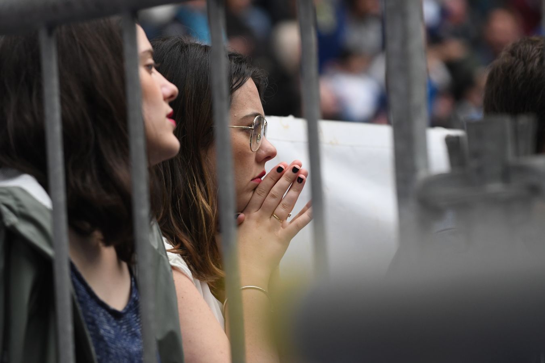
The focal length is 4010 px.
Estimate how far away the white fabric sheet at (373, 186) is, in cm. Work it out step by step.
Endpoints: (267, 134), (463, 134)
Actual size ~ 27.9 cm
Size in the image = 463 - 267 = 196 px
Depth = focal length * actual size / size in the image = 4010 * 27.9 / 196 = 570.8 cm
